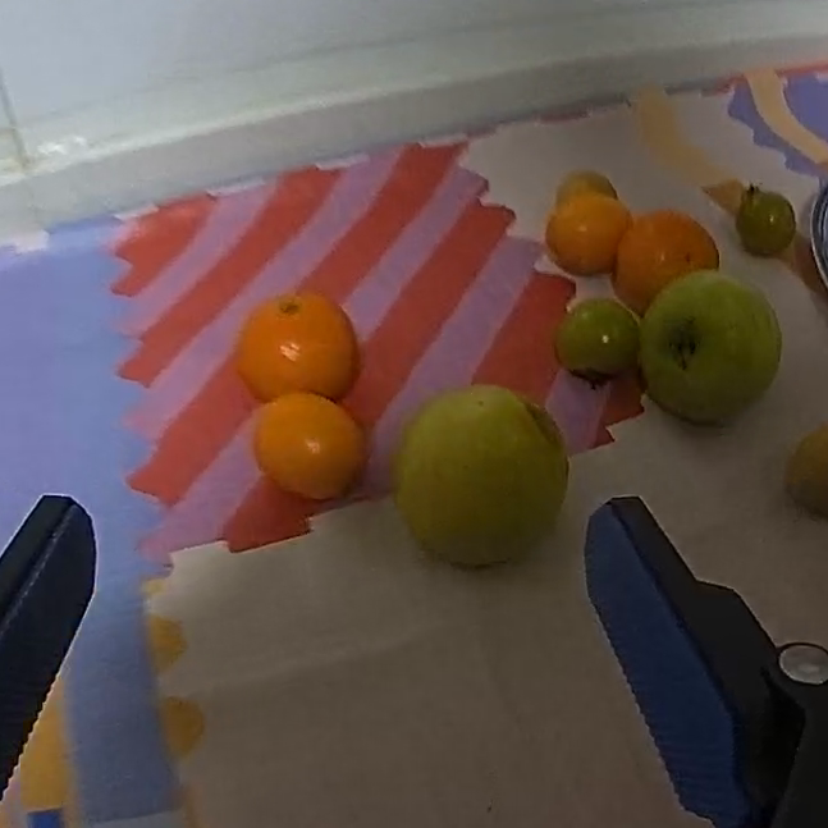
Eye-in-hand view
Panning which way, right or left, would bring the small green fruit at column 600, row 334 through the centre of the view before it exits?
right
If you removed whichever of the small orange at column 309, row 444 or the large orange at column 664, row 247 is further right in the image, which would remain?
the small orange
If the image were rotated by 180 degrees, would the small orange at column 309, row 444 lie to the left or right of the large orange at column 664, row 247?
right
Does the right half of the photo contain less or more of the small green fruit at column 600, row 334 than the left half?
more
